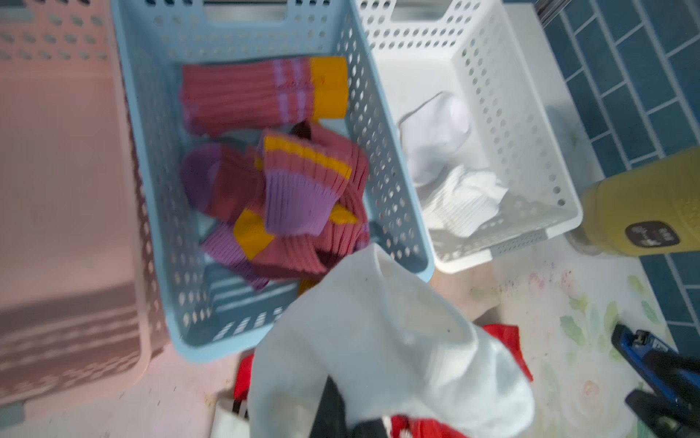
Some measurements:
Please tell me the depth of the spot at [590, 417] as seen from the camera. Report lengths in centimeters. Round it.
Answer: around 34 cm
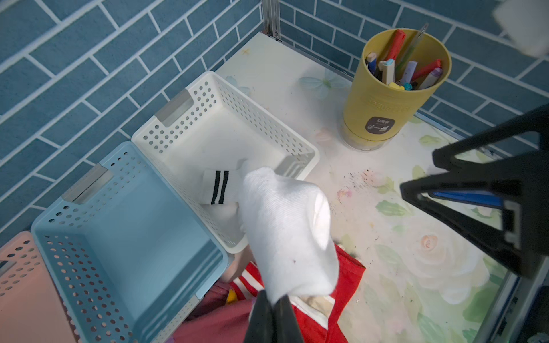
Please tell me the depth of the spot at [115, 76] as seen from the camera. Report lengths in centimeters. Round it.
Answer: around 36 cm
